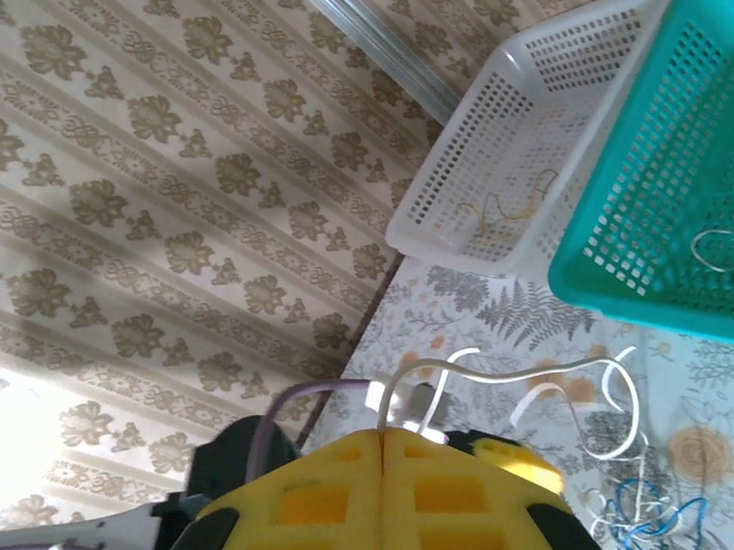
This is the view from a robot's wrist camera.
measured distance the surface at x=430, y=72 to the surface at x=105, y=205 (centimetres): 56.6
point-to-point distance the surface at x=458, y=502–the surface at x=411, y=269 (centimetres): 68.5
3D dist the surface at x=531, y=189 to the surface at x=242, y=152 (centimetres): 43.0
